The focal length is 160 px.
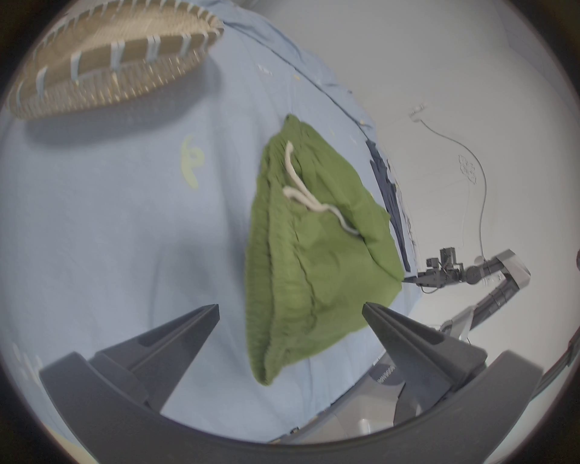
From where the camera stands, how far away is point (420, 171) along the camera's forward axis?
88.3 cm

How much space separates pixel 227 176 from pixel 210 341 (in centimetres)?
14.5

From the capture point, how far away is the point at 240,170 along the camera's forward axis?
0.508ft

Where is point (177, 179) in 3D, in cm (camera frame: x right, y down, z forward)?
(-9.4, -4.3, 10.9)

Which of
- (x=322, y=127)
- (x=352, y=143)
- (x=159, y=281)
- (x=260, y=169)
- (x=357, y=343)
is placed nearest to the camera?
(x=159, y=281)

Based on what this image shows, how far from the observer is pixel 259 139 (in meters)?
0.18

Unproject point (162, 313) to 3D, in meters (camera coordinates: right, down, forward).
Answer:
(-0.086, 0.055, 0.080)

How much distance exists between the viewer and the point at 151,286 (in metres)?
0.08

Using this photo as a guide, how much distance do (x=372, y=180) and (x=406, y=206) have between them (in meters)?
0.66

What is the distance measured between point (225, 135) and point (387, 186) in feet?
2.45

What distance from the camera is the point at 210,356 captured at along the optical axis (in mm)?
89

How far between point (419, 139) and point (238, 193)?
4.764 feet

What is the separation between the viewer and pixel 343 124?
0.53 meters

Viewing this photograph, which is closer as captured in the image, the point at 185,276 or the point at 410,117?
the point at 185,276

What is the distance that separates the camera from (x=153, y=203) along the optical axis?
0.09 metres

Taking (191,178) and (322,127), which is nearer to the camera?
(191,178)

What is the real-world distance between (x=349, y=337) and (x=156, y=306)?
0.806ft

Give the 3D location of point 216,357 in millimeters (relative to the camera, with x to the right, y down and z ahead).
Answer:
(-56, 95, 91)

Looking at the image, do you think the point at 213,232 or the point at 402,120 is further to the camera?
the point at 402,120

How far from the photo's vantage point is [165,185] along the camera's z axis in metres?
0.10

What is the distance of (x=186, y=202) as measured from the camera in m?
0.11

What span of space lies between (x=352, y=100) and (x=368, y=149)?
0.28 m

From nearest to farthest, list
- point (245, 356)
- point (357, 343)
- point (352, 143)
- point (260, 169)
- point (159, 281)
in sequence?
point (159, 281) < point (245, 356) < point (260, 169) < point (357, 343) < point (352, 143)
